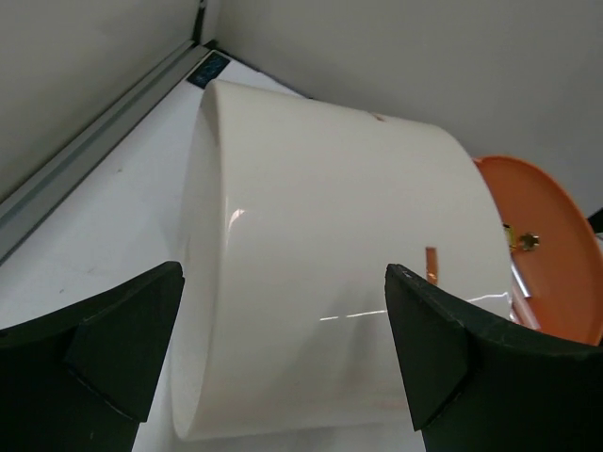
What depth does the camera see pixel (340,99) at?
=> 0.734 m
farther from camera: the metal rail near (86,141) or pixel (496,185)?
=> The metal rail near (86,141)
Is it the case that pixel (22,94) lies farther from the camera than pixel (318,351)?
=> Yes
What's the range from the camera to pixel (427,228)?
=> 0.196 m
